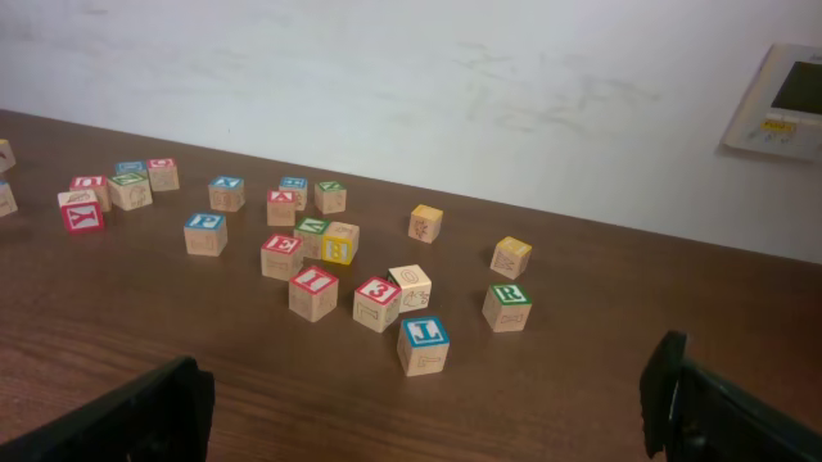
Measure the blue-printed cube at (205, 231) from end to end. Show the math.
Physical span ≈ 4.1 cm
Endpoints: (205, 213), (205, 254)
Span in pixels = 254 − 213 = 41 px
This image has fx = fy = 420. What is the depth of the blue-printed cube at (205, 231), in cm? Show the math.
Distance from the camera = focal length × physical span / span in pixels = 420 × 4.1 / 41 = 42.0 cm
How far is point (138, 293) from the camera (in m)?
0.352
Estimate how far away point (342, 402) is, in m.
0.288
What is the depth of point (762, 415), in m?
0.065
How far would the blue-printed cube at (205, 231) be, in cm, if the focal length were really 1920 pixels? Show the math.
Distance from the camera = focal length × physical span / span in pixels = 1920 × 4.1 / 41 = 192.0 cm
